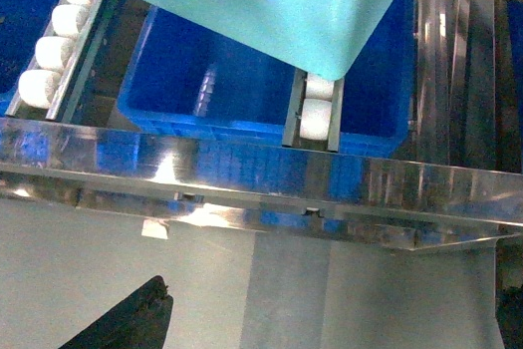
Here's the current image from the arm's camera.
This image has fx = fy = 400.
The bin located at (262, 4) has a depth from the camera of 26.4 centimeters.
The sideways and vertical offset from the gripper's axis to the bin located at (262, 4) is 3.5 centimeters left and 5.0 centimeters up.
